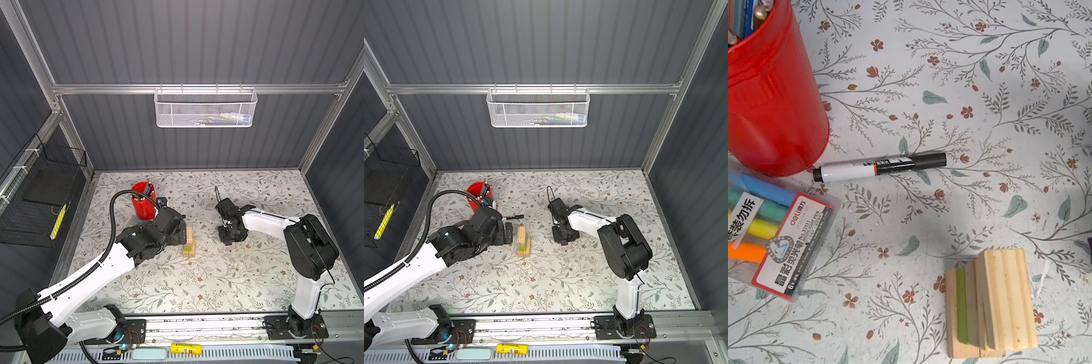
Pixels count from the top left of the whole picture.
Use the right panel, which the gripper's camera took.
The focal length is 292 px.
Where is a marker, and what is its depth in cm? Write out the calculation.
Location: (877, 167)
Opposite edges: (813, 175), (946, 157)
Span in pixels = √((946 − 813)² + (175 − 157)²) = 134 px
Actual span ≈ 14.5 cm
Depth = focal length × actual span ÷ span in pixels = 292 × 14.5 ÷ 134 = 31.6 cm
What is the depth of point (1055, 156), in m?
0.364
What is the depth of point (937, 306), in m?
0.300
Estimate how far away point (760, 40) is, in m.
0.185
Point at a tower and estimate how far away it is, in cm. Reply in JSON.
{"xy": [992, 301], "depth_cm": 19.0}
